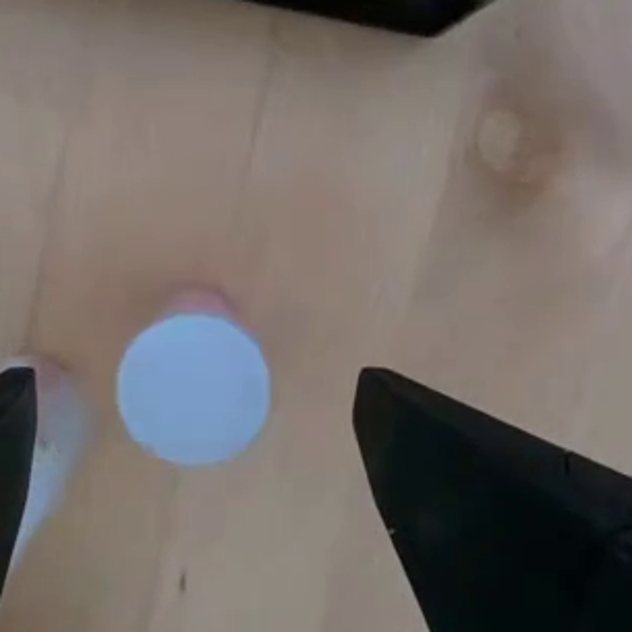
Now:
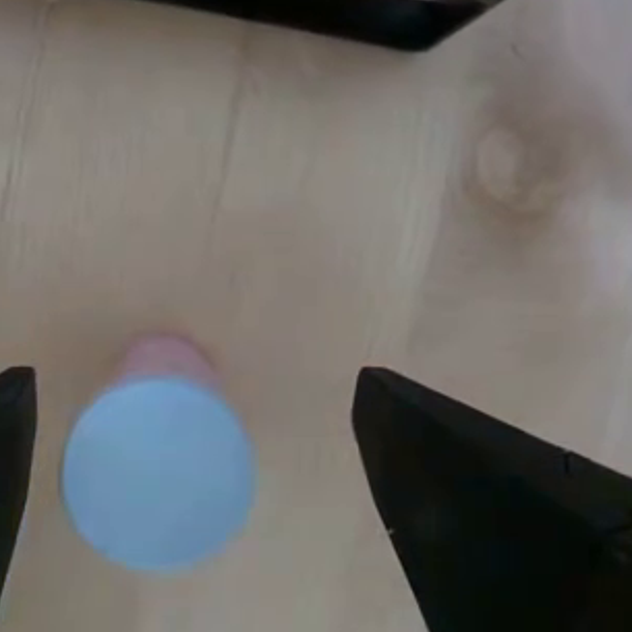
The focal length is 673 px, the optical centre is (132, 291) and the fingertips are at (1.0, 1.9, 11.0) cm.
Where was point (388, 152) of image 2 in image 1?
[399, 127]
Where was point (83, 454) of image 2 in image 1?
[133, 377]
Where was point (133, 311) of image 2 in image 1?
[171, 265]
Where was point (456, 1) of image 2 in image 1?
out of view
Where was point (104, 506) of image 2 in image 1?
[152, 416]
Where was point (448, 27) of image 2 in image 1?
[454, 18]
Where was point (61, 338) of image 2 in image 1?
[107, 289]
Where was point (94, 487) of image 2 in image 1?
[143, 401]
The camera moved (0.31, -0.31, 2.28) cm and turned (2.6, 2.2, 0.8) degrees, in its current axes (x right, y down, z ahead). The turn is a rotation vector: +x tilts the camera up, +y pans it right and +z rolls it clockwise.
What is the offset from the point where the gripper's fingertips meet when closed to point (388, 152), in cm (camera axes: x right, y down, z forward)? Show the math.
In image 1: (399, 127)
Lens distortion: small
With the camera's turn undone = (399, 127) rotated by (-2.6, -2.2, -0.8) degrees = (365, 158)
Disparity in x = 365 − 388 = -23 px
Pixels from centre = 365 − 132 = 233 px
Depth = (focal length × move right − pixels from centre × move ahead) ÷ disparity = (673 × 0.31 − 233 × 2.28) ÷ (-23) = (208.63 − 531.24) ÷ (-23) = -322.61 ÷ (-23) = 14.0 cm
Right of the camera = (x − centre x) × depth ÷ focal length = (388 − 132) × 14.0 ÷ 673 = 5.3 cm
Down from the camera = (y − centre y) × depth ÷ focal length = (152 − 291) × 14.0 ÷ 673 = -2.9 cm
From the fingertips = (right, down, depth) − fingertips = (5.3, -2.9, 14.0) − (1.0, 1.9, 11.0) = (4.3, -4.8, 3.0) cm
Between the fingers? no
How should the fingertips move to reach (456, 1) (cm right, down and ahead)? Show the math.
In image 1: out of view, so can't triangulate
Estimated depth ≈ 11.3 cm
Right of the camera = (x − centre x) × depth ÷ focal length = (456 − 132) × 11.3 ÷ 673 = 5.4 cm
Down from the camera = (y − centre y) × depth ÷ focal length = (1 − 291) × 11.3 ÷ 673 = -4.9 cm
From the fingertips = (right, down, depth) − fingertips = (5.4, -4.9, 11.3) − (1.0, 1.9, 11.0) = (4.4, -6.8, 0.3) cm
Between the fingers? no
